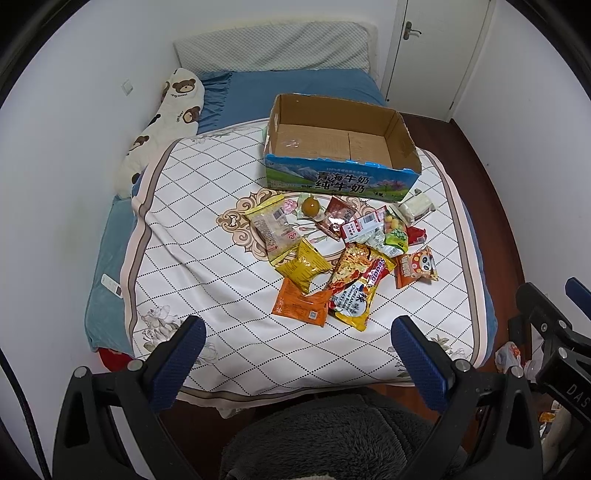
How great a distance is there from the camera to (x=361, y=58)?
1197 millimetres

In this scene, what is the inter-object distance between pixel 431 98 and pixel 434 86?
0.15 meters

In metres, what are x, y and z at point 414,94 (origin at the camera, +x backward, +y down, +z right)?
(-1.526, -1.428, 1.093)

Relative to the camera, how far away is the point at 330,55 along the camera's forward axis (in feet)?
3.88

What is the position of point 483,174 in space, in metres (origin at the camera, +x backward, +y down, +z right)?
(-1.486, -0.693, 1.733)

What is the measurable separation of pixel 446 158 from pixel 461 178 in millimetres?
224

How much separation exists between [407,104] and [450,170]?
78.2 centimetres

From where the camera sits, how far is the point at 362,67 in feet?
4.14

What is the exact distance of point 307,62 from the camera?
1.22 meters

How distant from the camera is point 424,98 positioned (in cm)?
154.3

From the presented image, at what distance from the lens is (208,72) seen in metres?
1.18

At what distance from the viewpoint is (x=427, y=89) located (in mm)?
1434

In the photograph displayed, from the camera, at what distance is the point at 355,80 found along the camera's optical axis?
3.947 ft

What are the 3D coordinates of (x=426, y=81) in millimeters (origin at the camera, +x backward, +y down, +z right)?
(-1361, -1493, 1162)

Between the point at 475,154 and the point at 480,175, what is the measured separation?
0.26 meters

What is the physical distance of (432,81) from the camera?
4.413 ft

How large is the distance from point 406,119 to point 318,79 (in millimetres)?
1021
